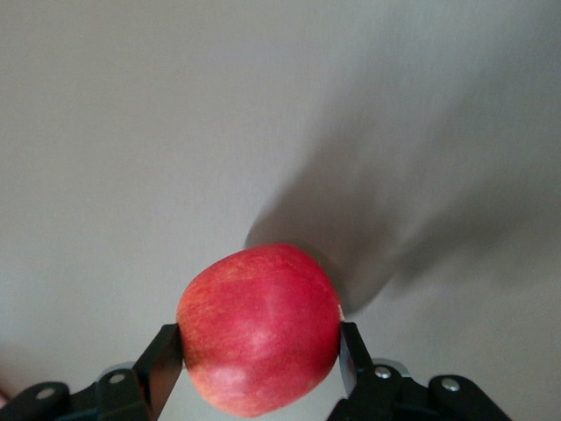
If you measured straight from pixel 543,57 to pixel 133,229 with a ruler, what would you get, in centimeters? approximately 22.4 centimetres
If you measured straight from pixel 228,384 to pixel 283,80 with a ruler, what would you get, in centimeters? approximately 13.2 centimetres
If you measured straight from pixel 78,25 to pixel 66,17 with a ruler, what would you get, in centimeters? approximately 0.9 centimetres
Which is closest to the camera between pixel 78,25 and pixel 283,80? pixel 283,80
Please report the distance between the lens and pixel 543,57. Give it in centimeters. approximately 12.1 centimetres
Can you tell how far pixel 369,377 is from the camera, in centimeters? approximately 10.8 centimetres
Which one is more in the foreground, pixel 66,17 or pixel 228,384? pixel 228,384
